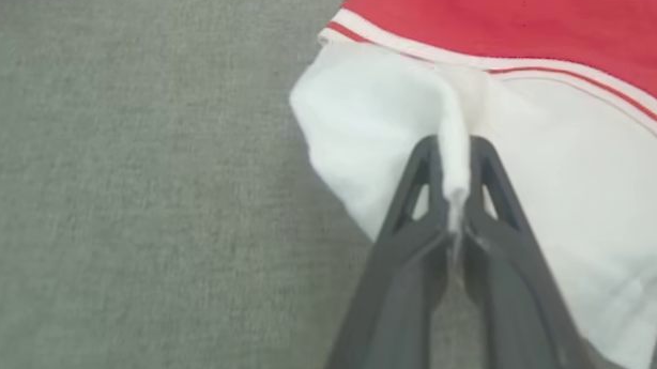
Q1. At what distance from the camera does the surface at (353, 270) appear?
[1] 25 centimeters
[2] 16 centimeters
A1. 2

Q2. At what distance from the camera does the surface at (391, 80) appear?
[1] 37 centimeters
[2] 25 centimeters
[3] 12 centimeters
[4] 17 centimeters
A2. 3

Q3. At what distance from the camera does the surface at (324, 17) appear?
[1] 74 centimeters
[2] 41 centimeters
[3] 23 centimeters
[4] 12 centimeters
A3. 3

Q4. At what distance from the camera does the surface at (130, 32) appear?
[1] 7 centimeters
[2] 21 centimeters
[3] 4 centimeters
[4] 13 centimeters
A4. 2

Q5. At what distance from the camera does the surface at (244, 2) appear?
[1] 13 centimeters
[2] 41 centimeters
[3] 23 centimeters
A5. 3

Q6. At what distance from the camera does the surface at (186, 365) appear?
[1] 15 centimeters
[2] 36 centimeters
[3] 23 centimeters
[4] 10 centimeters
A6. 1

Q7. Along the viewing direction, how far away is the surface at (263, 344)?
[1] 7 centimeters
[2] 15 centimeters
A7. 2

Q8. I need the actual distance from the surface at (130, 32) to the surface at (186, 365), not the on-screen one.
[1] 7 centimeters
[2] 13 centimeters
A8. 2

